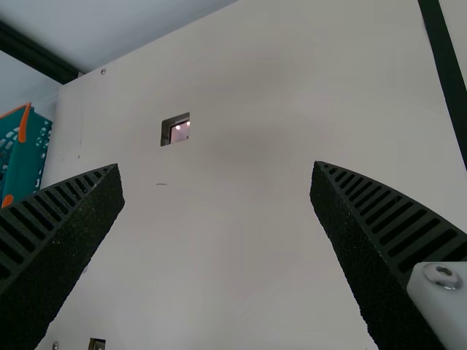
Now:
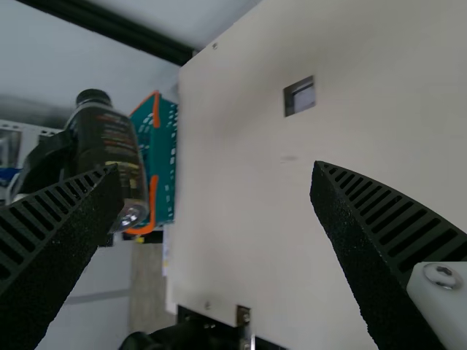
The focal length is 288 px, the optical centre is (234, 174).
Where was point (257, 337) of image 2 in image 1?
out of view
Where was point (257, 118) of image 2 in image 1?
[136, 145]
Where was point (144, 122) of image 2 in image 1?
[7, 137]
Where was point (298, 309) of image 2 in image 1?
[156, 333]
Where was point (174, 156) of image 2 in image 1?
[40, 178]
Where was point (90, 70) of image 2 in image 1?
out of view
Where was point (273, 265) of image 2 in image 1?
[136, 291]
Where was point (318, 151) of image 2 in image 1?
[187, 179]
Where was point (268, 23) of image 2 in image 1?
[156, 62]
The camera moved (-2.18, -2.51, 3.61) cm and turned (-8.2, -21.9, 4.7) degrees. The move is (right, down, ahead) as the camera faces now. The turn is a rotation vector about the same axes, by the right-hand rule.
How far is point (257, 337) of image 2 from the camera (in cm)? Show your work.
Same point in image 1: out of view, so can't triangulate
Depth by eye: about 46.8 cm
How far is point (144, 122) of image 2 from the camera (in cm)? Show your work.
Same point in image 1: (7, 137)
Lens distortion: small
Without the rotation = (7, 137) rotated by (8.2, 21.9, -4.7) degrees = (143, 116)
Parallax in y = 116 - 122 = -6 px, too small to triangulate
Depth by eye: about 94.5 cm
